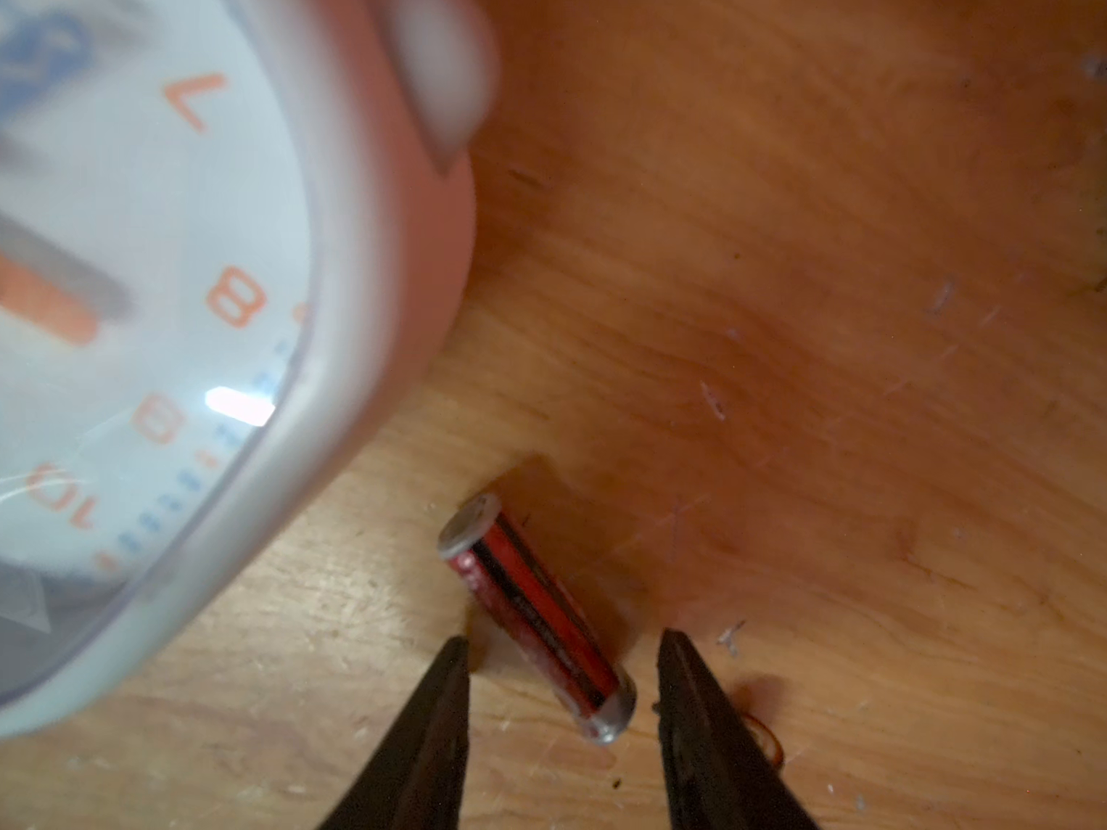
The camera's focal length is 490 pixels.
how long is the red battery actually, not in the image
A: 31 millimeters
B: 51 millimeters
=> B
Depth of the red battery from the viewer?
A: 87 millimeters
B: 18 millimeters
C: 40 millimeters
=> A
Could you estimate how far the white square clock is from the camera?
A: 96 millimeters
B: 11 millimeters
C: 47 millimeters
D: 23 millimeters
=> C
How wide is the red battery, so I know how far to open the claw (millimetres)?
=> 12 millimeters.
